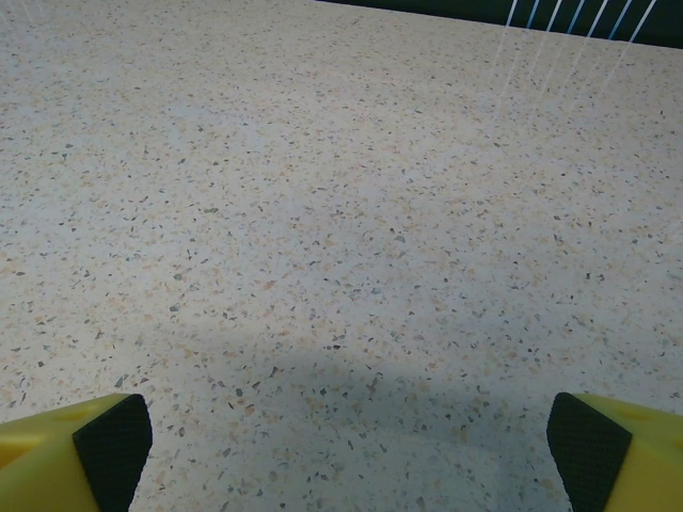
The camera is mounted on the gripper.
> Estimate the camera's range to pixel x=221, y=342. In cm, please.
It's 17.8 centimetres away.
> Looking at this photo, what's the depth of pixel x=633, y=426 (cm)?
Depth: 7.1 centimetres.
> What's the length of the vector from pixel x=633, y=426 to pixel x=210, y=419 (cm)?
Estimated: 13.7 centimetres.
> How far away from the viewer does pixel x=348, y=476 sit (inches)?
5.8 inches from the camera.
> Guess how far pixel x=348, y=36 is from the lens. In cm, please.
The depth is 35.4 centimetres.
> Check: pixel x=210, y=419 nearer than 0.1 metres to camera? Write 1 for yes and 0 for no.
0
